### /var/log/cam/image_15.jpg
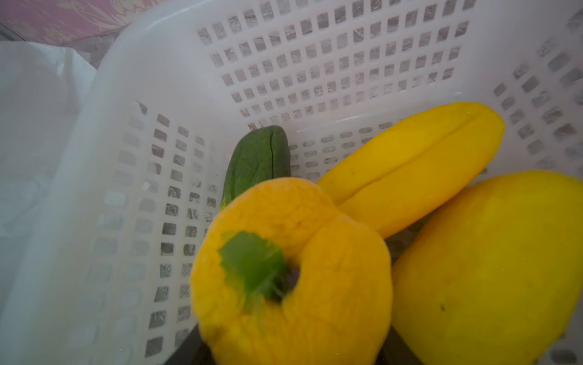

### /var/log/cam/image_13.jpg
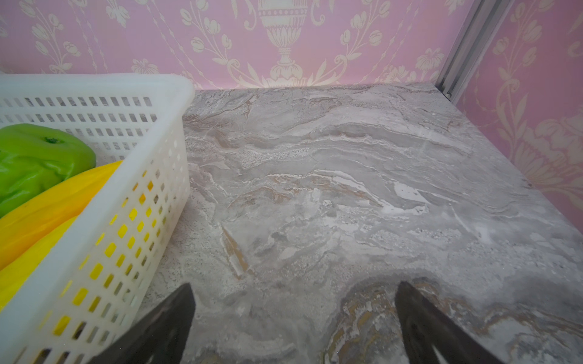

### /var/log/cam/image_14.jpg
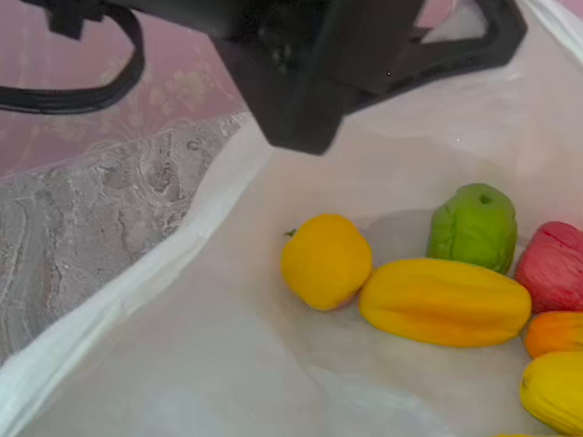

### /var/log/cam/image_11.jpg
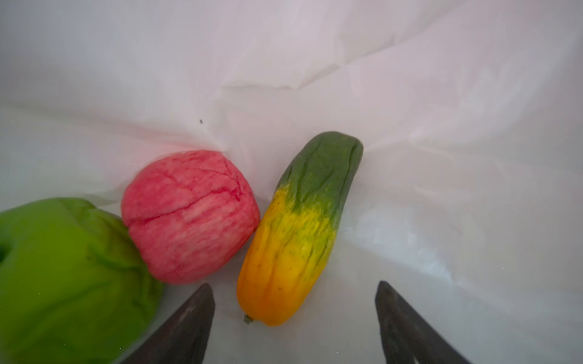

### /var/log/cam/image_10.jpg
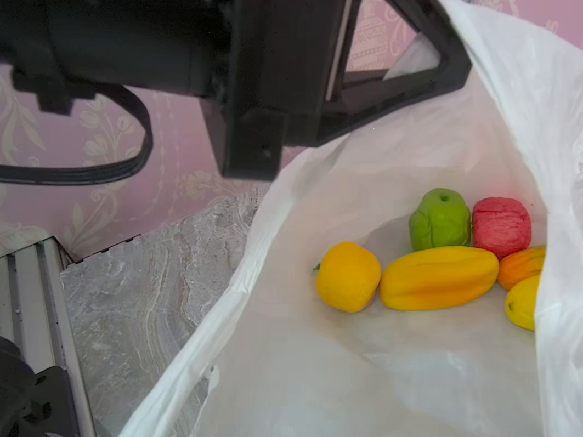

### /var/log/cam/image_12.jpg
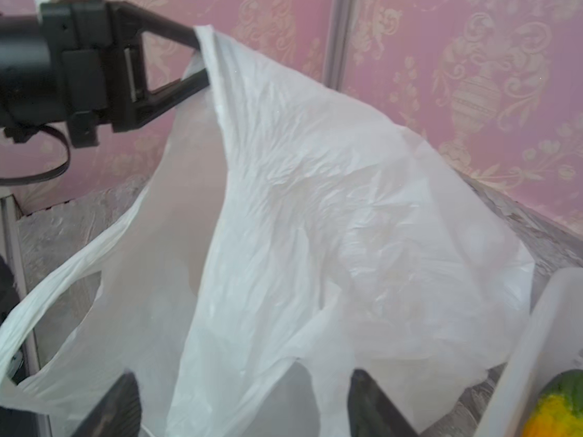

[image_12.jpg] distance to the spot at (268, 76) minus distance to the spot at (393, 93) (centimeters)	-56.9
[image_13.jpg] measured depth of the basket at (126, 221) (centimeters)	11.9
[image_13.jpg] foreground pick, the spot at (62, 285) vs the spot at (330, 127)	spot at (62, 285)
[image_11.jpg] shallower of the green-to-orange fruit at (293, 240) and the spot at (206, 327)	spot at (206, 327)
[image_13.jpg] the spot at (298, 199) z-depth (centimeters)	21.9
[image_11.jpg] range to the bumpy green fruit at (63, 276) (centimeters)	8.3
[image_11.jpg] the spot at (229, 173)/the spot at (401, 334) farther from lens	spot at (229, 173)
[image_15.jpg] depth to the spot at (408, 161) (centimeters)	10.6
